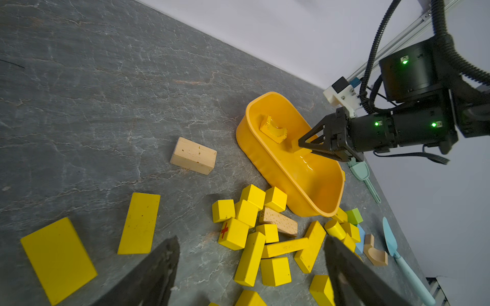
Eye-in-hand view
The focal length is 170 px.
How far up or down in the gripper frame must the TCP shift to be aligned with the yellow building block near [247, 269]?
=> down by 13.8 cm
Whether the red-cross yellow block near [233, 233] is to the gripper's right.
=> nope
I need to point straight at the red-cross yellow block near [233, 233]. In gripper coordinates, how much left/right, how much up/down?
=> left by 1.8 cm; down by 10.9 cm
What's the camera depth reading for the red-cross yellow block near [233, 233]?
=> 23.1 cm
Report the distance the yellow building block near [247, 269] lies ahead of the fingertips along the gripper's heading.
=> 7.0 cm
